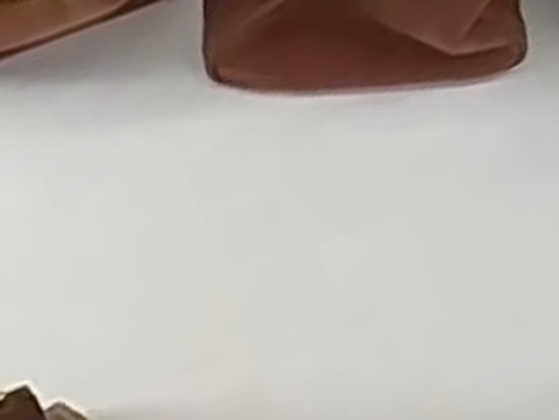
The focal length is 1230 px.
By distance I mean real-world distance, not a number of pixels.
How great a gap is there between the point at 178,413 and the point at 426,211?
13.4 centimetres

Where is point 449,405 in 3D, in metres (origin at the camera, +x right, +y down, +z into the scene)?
(0.068, 0.078, 0.488)

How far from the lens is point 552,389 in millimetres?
486

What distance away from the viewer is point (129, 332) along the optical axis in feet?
1.637

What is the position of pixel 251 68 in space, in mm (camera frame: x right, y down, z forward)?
(-11, -54, 477)

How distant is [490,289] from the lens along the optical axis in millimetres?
509

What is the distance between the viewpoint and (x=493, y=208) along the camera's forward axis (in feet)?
1.713

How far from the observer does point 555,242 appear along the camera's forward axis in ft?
1.686

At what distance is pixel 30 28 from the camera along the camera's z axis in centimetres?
41.9

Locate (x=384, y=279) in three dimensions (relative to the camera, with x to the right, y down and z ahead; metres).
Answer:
(0.044, 0.029, 0.510)

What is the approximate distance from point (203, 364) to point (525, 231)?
0.145 metres

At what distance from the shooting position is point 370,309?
506mm

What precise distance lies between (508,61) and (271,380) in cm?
15.7

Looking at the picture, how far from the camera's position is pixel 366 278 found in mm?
511

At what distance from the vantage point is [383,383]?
49.3 centimetres
